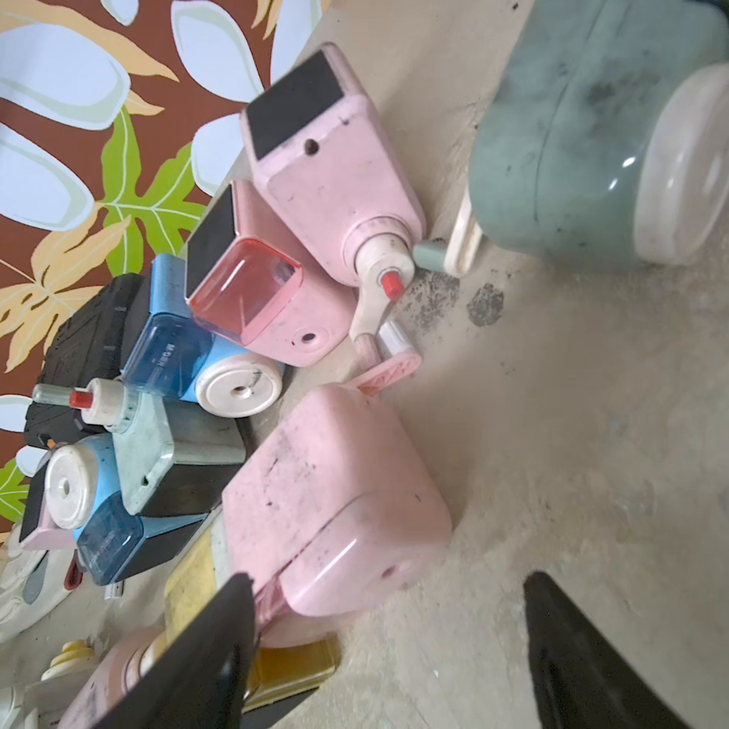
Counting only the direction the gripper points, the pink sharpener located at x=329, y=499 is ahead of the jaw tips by 0.040 m.
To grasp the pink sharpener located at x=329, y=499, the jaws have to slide left.
